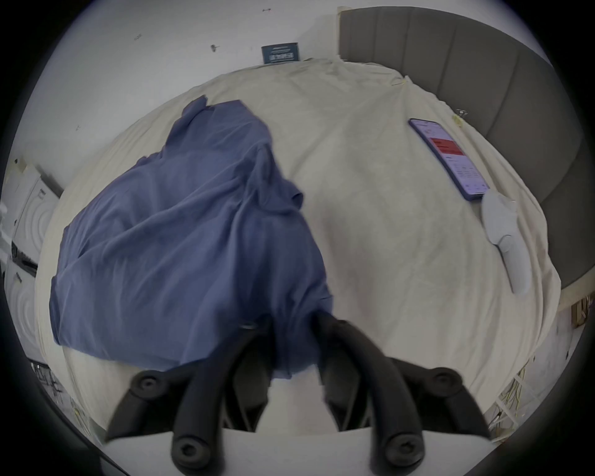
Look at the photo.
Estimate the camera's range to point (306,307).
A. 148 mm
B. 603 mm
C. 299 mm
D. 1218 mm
A
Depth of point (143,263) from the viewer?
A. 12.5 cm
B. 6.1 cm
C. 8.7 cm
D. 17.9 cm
D
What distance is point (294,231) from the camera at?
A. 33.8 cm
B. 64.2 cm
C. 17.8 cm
C
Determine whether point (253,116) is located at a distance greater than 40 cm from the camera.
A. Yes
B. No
B
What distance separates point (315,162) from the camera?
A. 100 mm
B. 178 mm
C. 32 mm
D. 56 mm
B
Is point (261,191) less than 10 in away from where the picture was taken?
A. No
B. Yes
B
